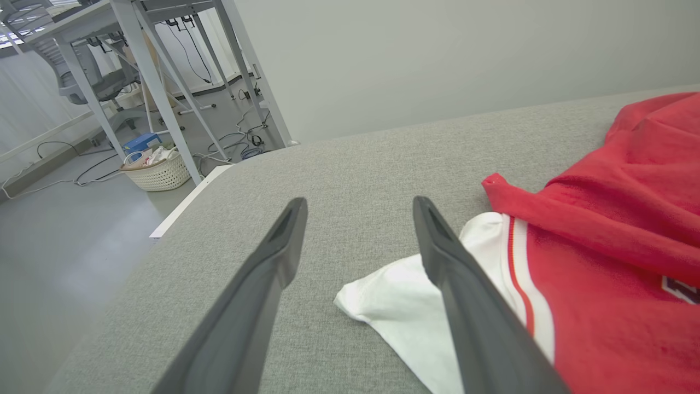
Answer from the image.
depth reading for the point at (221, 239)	291 mm.
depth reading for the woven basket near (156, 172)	1175 mm.
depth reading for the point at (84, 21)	1011 mm.
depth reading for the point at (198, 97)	2568 mm.
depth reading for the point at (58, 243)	1148 mm.
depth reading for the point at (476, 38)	504 mm.
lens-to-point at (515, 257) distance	174 mm.
